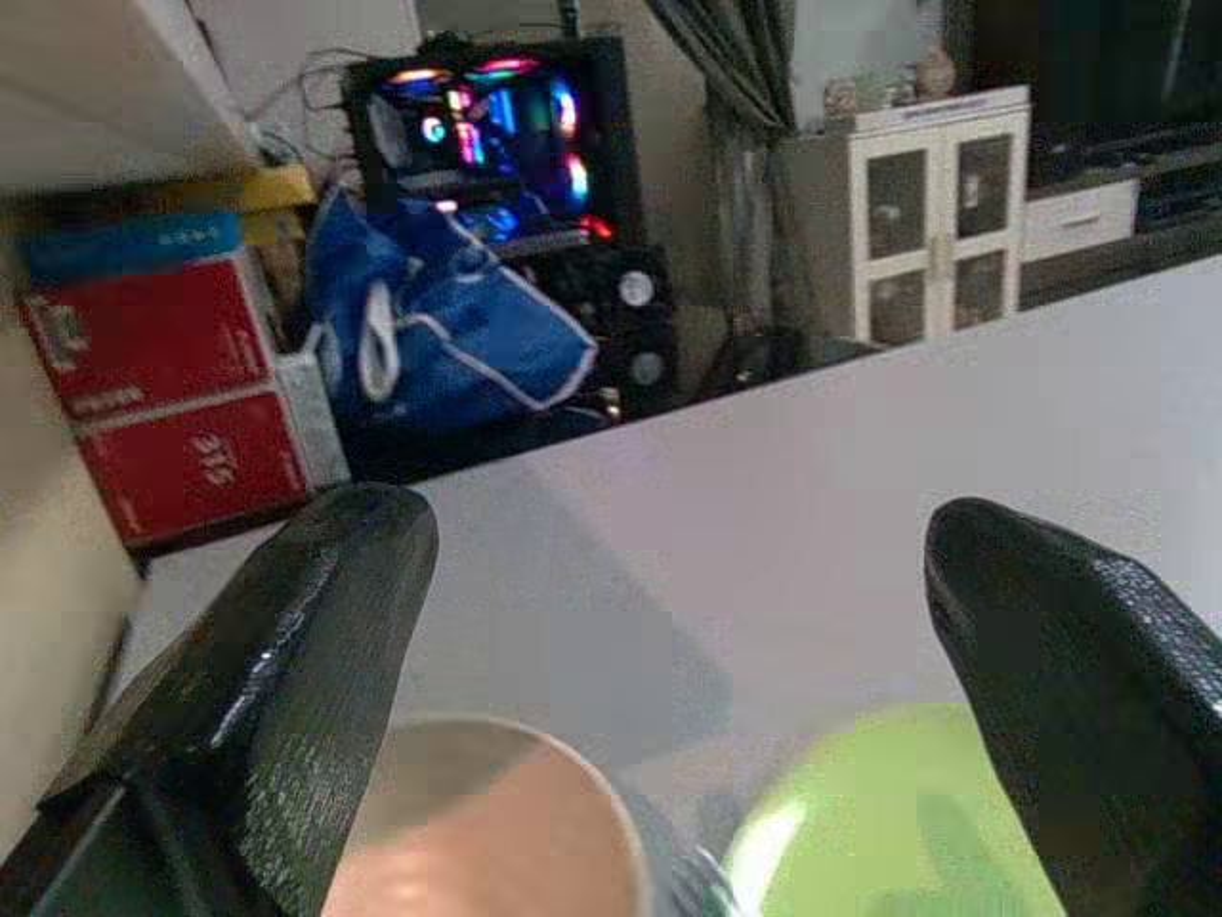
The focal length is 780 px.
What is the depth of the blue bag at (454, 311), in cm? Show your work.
Actual size: about 23.9 cm
Endpoints: (312, 311), (562, 311)
Apparent size = 562 - 312 = 250 px
Depth = focal length * actual size / apparent size = 780 * 23.9 / 250 = 74.6 cm
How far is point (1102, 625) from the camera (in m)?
0.07
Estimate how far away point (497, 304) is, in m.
0.76
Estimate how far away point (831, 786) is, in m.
0.28
